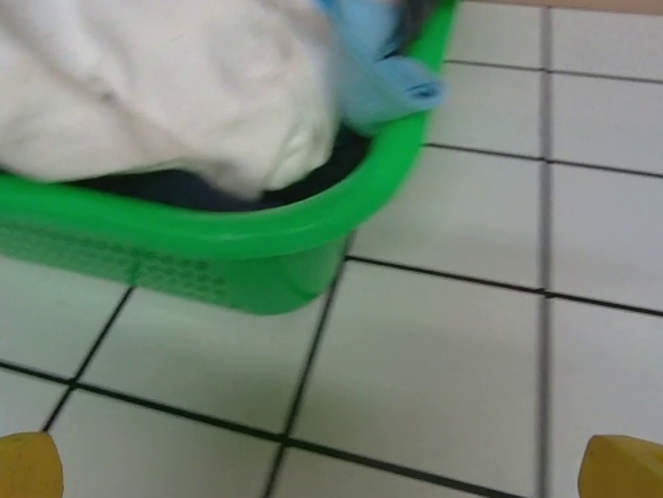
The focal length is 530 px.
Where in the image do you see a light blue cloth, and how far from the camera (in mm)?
(374, 71), 164 mm

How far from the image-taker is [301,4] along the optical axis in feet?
0.641

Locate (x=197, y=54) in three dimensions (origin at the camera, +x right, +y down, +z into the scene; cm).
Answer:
(-4.6, -6.7, 18.2)

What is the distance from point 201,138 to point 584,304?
18.8cm

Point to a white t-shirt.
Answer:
[128, 64]

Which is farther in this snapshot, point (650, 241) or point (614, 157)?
point (614, 157)

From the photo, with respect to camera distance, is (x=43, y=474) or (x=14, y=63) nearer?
(x=43, y=474)

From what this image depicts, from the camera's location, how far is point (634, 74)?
37.6 centimetres

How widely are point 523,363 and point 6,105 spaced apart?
21.6 centimetres

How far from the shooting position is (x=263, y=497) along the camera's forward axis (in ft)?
0.641

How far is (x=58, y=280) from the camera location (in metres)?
0.267

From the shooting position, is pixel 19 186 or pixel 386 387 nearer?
pixel 19 186

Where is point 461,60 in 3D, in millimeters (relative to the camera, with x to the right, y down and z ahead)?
(95, -137, 394)

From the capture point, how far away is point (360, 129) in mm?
196

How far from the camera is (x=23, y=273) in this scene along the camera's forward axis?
0.886ft

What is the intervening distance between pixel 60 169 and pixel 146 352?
0.106m

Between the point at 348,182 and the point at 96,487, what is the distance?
0.499 feet

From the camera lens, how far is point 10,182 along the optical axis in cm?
17.0

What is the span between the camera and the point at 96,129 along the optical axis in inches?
6.34
